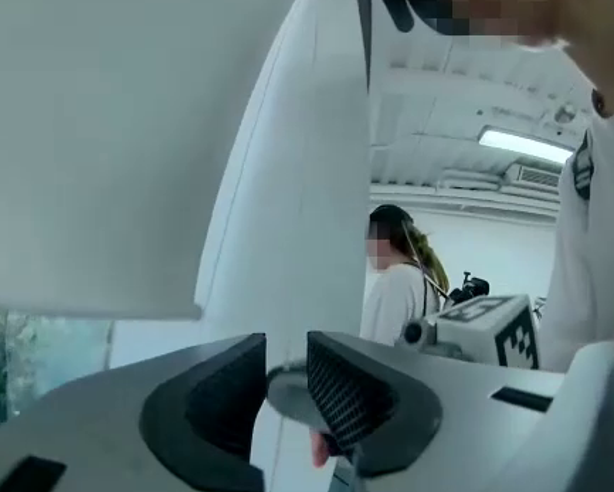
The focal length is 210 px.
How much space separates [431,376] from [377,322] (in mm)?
548

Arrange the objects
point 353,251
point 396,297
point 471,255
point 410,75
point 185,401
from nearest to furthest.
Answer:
point 185,401 → point 353,251 → point 396,297 → point 410,75 → point 471,255

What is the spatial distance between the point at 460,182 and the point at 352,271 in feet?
9.550

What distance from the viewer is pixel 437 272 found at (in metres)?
0.656

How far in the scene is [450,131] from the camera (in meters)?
1.794

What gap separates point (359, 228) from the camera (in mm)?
278

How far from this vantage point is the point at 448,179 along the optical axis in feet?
7.815

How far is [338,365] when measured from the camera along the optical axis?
7.7 centimetres

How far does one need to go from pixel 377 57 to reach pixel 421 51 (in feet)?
1.328

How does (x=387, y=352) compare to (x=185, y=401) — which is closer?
(x=185, y=401)

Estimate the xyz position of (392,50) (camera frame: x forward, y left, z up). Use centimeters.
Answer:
(112.5, -64.5, 136.4)

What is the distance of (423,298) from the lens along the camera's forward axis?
0.568 metres

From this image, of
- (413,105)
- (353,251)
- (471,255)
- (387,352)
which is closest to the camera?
(387,352)

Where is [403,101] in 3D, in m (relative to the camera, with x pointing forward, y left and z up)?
(1.586, -0.884, 1.257)

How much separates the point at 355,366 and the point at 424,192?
9.158 feet

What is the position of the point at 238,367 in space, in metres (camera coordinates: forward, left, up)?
(0.078, 0.026, -0.050)

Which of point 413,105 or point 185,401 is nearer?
point 185,401

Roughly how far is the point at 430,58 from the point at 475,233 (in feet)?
7.879

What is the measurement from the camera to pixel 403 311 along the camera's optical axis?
54.8 centimetres

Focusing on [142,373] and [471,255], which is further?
[471,255]

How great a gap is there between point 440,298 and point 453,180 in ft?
8.022

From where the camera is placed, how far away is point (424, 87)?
1.259 metres

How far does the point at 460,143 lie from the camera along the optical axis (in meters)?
1.917
